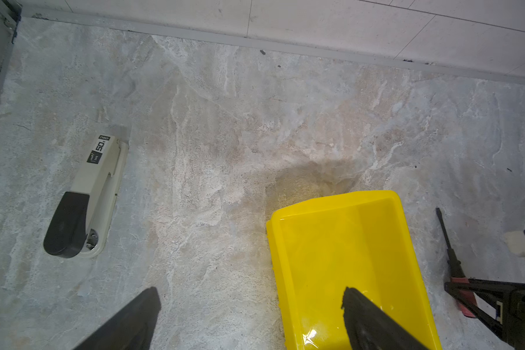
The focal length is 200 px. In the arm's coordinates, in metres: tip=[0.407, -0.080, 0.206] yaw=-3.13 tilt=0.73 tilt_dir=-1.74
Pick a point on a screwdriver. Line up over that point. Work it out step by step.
Screwdriver: at (459, 277)
Where the gripper would land: (229, 256)
Error right in the image ≈ 0.378 m
Error up in the image ≈ -0.038 m
Image right, in the arm's axes = (cos(yaw), sin(yaw)) = (cos(-3.13), sin(-3.13)) = (-1.000, -0.012)
Image up, in the arm's axes = (-sin(yaw), cos(yaw)) = (0.012, -1.000)
Move = error right × image right + error up × image up = 0.378 × (-1.000, -0.012) + (-0.038) × (0.012, -1.000) = (-0.378, 0.033) m
Target = tip + move = (0.407, -0.080) + (-0.378, 0.033) = (0.029, -0.047) m
Length of the move = √((-0.378)² + 0.033²) = 0.379 m
Already lined up (within 0.02 m)? 0.379 ≥ 0.02, so no
